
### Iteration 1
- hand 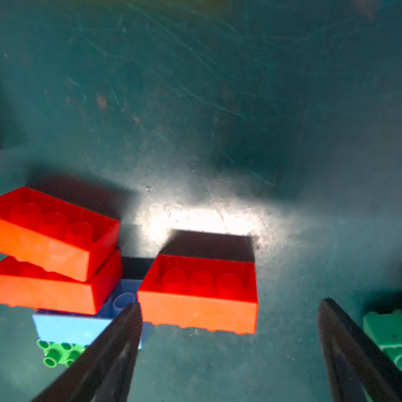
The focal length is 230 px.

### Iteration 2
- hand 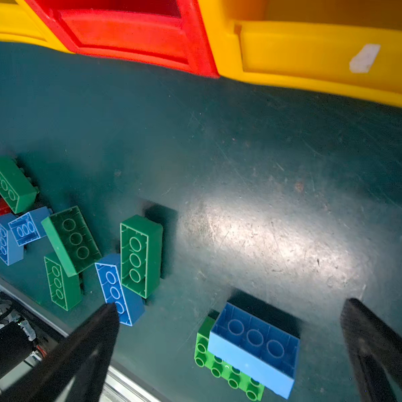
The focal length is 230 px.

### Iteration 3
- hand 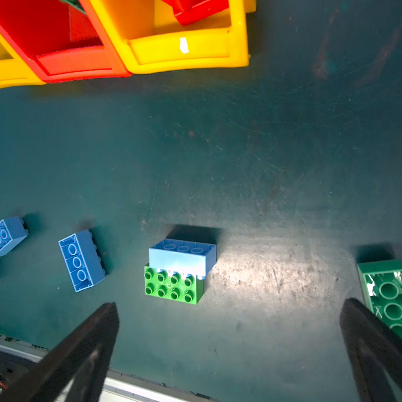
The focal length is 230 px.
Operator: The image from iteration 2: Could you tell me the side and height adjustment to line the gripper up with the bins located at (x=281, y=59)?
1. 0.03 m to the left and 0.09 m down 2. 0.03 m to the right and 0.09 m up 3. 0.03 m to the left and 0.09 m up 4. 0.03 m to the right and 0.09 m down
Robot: 2
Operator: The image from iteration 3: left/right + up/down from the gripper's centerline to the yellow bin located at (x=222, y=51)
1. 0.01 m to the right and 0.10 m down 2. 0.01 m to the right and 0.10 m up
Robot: 2
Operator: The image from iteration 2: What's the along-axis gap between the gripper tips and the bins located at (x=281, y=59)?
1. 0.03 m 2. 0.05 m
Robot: 2
